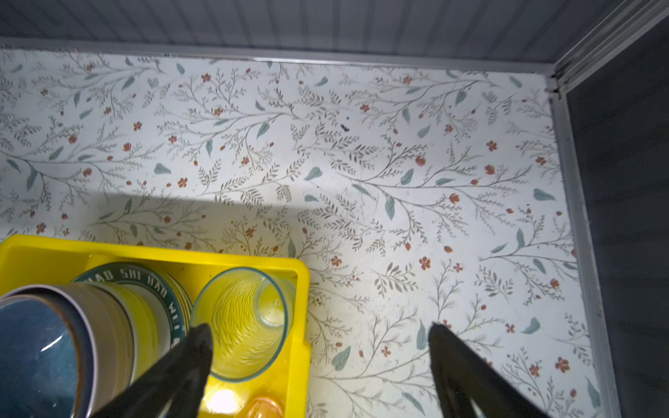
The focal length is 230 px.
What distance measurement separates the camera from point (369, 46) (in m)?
0.445

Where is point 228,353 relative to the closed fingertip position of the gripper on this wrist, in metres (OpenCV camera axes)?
(-0.090, 0.084, 0.131)

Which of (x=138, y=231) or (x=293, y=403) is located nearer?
(x=293, y=403)

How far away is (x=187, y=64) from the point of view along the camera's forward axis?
446 mm

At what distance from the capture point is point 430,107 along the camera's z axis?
0.400 metres

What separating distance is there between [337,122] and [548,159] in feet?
1.110

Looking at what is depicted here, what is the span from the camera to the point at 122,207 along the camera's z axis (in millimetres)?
381

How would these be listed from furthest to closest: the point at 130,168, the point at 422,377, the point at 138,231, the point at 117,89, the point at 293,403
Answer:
the point at 117,89
the point at 130,168
the point at 138,231
the point at 422,377
the point at 293,403

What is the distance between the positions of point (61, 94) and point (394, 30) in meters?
0.628

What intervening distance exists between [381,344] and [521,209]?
279 mm

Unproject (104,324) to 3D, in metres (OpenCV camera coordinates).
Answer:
(-0.197, 0.102, 0.212)

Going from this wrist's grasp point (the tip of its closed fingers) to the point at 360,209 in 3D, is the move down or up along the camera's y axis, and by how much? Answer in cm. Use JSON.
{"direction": "up", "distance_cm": 4.3}

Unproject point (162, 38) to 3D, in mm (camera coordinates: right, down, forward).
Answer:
(-327, -317, 477)

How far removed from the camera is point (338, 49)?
459 millimetres

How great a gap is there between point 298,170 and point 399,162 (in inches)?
6.48

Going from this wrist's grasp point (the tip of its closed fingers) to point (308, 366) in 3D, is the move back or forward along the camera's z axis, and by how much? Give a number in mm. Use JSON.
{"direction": "forward", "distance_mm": 132}

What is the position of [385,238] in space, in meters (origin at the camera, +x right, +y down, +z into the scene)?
(0.092, 0.048, 0.349)

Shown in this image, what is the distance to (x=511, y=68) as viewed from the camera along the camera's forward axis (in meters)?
0.420

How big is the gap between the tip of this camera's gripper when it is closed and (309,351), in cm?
16.2

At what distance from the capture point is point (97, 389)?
0.192 metres

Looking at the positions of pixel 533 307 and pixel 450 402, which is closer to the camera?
pixel 450 402

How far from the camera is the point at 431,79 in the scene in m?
0.412

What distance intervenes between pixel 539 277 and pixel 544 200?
0.108m

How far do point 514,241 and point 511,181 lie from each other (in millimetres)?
88

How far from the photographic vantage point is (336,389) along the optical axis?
0.303 meters

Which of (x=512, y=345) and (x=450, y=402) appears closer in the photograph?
(x=450, y=402)

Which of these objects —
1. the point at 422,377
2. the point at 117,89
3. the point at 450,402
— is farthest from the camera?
the point at 117,89
